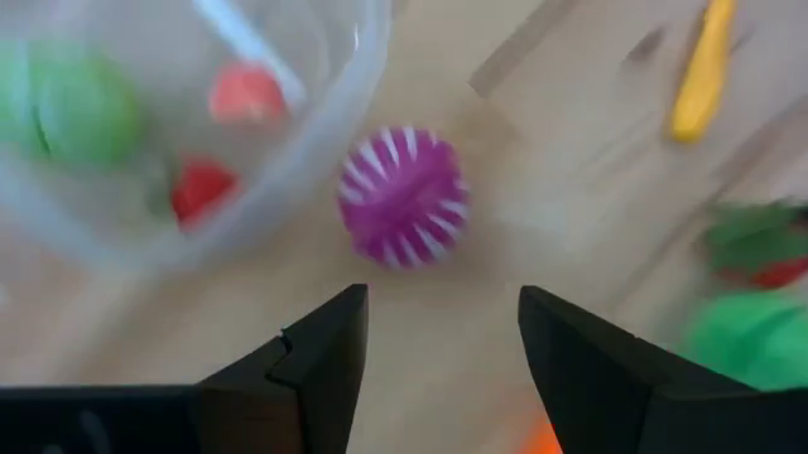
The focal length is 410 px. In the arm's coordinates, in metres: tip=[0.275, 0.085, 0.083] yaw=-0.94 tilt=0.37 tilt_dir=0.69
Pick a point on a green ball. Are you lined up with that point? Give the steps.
Green ball: pixel (63, 107)
Going straight down, the gripper lands at: (434, 275)
Gap right in the picture: about -0.145 m
Gap up in the picture: about 0.070 m
Picture right, in the arm's axes = (cos(yaw), sin(yaw)) = (cos(-0.94), sin(-0.94)) = (0.590, -0.808)
Picture up, in the arm's axes = (-sin(yaw), cos(yaw)) = (0.808, 0.590)
Move = gap right * picture right + gap up * picture up = -0.145 * (0.590, -0.808) + 0.070 * (0.808, 0.590) = (-0.029, 0.158) m
New position = tip + move = (0.275, 0.085) + (-0.029, 0.158) = (0.246, 0.243) m
Distance to move = sqrt((-0.029)^2 + 0.158^2) = 0.161 m
Lined up (within 0.02 m)? 0.161 >= 0.02, so no
